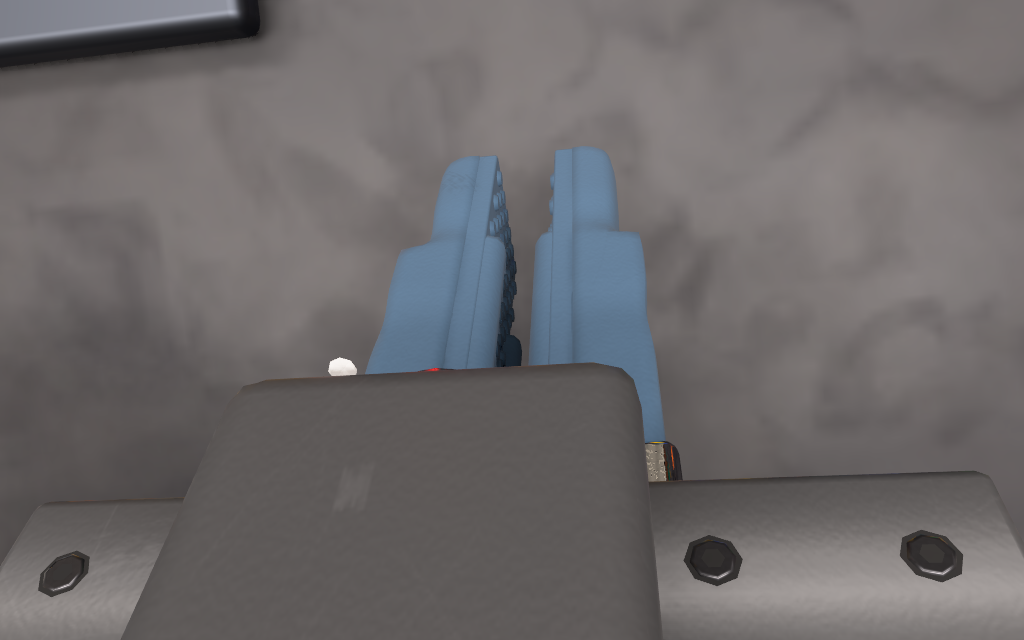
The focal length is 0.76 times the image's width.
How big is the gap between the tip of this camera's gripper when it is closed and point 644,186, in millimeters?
50

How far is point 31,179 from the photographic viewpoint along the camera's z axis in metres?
0.21

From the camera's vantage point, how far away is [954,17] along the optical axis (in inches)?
7.35

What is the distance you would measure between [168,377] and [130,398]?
0.48 inches

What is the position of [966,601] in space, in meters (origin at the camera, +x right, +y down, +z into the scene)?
(0.036, 0.022, 0.062)

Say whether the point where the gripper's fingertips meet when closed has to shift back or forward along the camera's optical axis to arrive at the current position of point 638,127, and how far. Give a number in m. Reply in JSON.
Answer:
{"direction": "forward", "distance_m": 0.037}

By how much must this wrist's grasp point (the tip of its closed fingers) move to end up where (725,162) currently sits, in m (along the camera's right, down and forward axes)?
(0.049, -0.017, 0.037)

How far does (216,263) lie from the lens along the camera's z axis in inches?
8.07

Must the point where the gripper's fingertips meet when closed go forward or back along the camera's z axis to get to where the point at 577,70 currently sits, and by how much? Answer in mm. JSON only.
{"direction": "forward", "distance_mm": 37}

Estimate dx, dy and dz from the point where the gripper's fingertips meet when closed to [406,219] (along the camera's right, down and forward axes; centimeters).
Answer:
(-3.2, -0.4, 4.4)

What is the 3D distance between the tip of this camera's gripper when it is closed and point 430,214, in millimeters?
50

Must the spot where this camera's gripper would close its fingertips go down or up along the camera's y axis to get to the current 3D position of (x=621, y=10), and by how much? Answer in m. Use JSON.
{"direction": "up", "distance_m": 0.055}

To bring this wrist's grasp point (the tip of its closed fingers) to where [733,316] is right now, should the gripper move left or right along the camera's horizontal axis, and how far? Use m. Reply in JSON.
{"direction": "right", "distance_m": 0.051}

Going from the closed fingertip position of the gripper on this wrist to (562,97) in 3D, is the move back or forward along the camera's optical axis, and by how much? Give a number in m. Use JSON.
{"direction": "forward", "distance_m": 0.038}

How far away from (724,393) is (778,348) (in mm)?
18

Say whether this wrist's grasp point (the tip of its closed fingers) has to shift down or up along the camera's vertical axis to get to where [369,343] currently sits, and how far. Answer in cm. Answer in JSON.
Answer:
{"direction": "down", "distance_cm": 2.8}

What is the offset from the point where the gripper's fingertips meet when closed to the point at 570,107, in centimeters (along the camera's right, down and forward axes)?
(1.0, -3.2, 3.8)

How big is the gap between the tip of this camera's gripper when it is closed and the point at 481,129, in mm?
50

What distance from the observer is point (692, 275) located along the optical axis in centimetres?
19.7

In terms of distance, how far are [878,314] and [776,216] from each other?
0.04 metres
